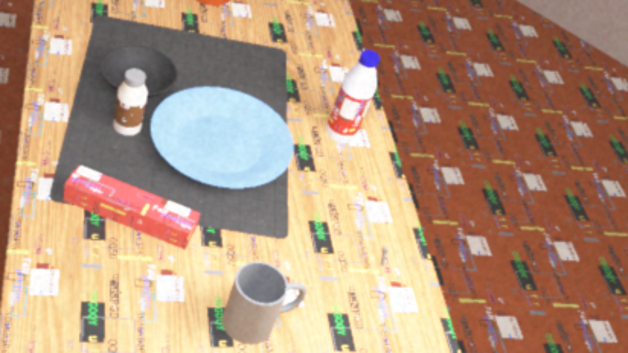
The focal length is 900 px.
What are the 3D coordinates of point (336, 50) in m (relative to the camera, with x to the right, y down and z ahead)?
(0.040, -0.234, 1.672)

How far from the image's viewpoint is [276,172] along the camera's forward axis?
1369mm

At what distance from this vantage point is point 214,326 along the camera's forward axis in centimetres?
116.8

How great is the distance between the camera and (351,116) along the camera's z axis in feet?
4.76

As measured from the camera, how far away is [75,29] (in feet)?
4.98

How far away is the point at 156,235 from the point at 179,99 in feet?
0.93

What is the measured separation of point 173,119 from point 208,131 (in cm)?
5.9

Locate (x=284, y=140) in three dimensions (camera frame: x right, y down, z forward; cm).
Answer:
(-4.8, -5.7, 142.9)

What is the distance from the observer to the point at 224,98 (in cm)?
146.7

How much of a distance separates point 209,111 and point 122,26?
0.26 m

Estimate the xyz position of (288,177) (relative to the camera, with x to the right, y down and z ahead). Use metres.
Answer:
(-0.040, 0.001, 1.401)

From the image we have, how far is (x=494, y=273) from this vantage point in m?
2.73

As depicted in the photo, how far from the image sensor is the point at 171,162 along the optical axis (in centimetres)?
132.4

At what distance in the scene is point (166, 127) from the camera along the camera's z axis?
138.8cm

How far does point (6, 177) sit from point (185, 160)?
131.3cm

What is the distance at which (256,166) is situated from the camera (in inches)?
54.66

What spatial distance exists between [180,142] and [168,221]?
0.658 ft
